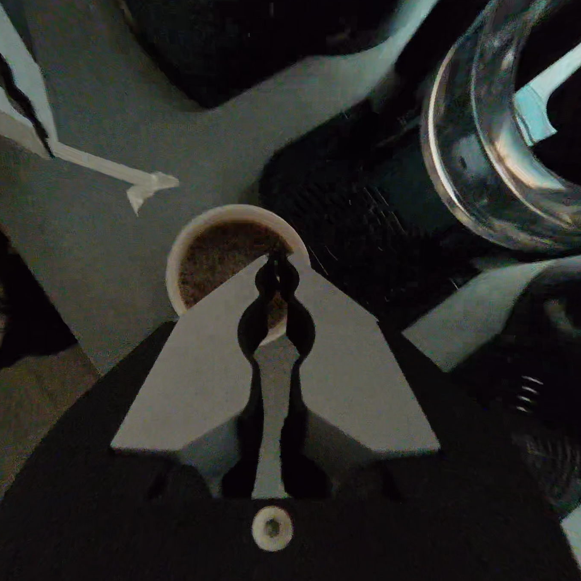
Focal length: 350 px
**I'm trying to figure out if pixel (x=384, y=63) or pixel (x=140, y=289) is closer to the camera. Which?**
Pixel (x=140, y=289) is in front.

**I'm trying to figure out if pixel (x=420, y=345) or pixel (x=468, y=47) is closer to the camera. Which?**
Pixel (x=468, y=47) is in front.

**I'm trying to figure out if pixel (x=75, y=537) or pixel (x=403, y=298) is closer to the camera. Which?**
Pixel (x=75, y=537) is in front.

**How far off is pixel (x=313, y=164) from whoever took this picture?**
Its depth is about 32.3 centimeters.

